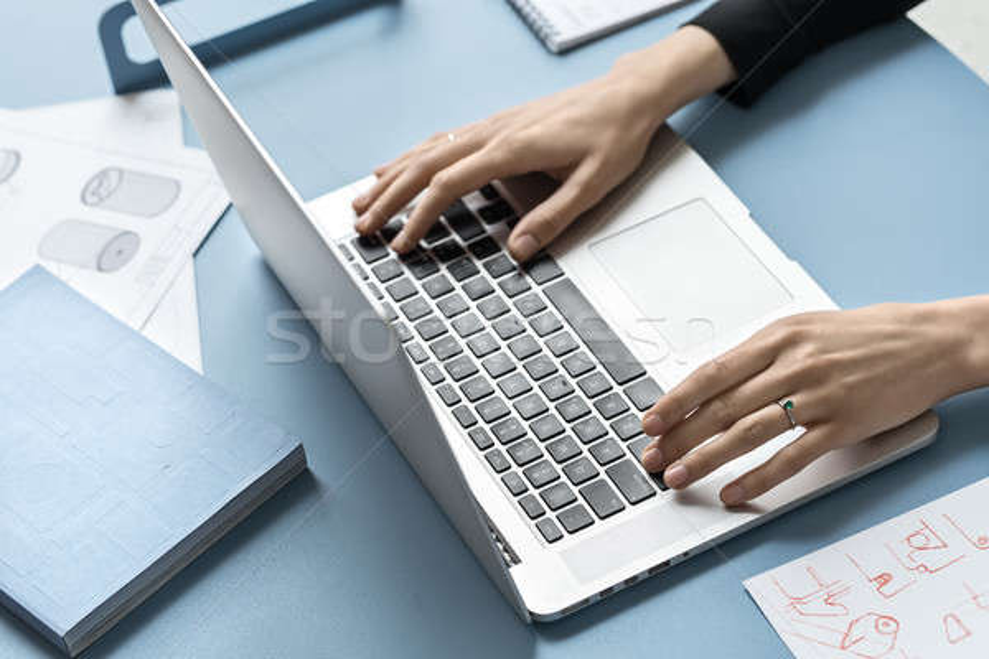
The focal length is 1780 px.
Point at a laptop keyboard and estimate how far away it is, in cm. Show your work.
Pixel: (518, 364)
Opposite edges: (399, 219), (630, 509)
Size in the image = sqrt((630 - 399)^2 + (509 - 219)^2) = 371 px
Physical size ≈ 22.1 cm
Depth = focal length * physical size / size in the image = 1780 * 22.1 / 371 = 106.0 cm
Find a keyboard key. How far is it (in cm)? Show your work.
Pixel: (594, 331)
Opposite edges: (553, 284), (633, 379)
Size in the image = sqrt((633 - 553)^2 + (379 - 284)^2) = 124 px
Physical size ≈ 7.6 cm
Depth = focal length * physical size / size in the image = 1780 * 7.6 / 124 = 109.1 cm
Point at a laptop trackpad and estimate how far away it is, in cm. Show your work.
Pixel: (689, 275)
Opposite edges: (592, 243), (778, 308)
Size in the image = sqrt((778 - 592)^2 + (308 - 243)^2) = 197 px
Physical size ≈ 12.2 cm
Depth = focal length * physical size / size in the image = 1780 * 12.2 / 197 = 110.2 cm
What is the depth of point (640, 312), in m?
1.086
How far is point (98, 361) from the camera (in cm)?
108.0
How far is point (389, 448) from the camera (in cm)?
105.8
